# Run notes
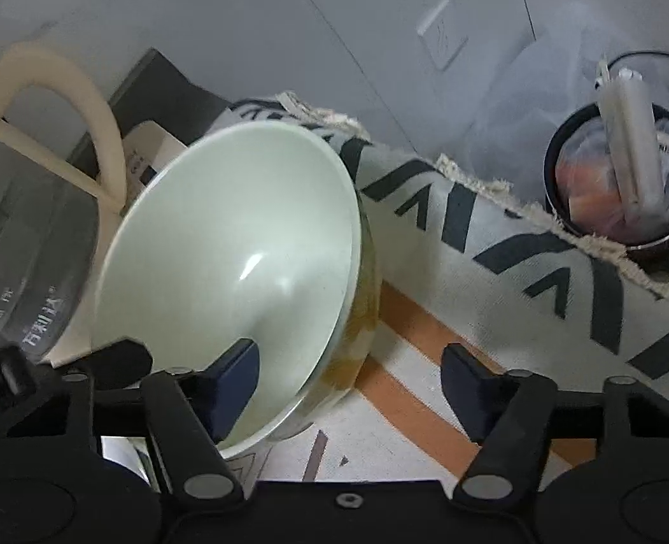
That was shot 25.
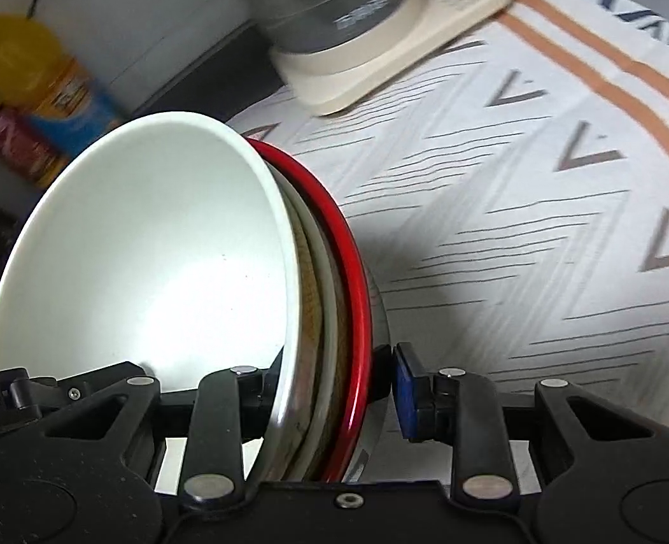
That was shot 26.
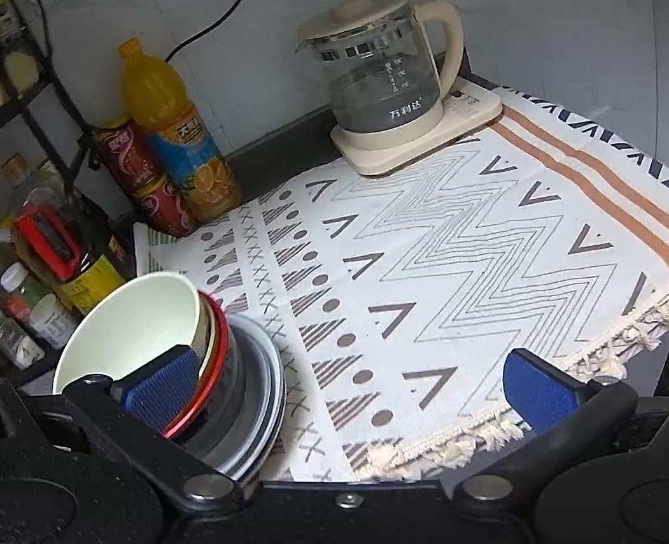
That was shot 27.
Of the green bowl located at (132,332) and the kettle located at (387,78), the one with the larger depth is the kettle.
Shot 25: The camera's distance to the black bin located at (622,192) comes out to 512 millimeters.
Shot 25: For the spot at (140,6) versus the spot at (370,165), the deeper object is the spot at (140,6).
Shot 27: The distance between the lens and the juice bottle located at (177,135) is 575 millimeters.
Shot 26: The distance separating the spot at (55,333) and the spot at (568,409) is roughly 184 millimeters.
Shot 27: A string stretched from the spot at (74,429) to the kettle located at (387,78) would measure 527 millimeters.
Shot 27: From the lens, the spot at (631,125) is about 960 millimeters away.
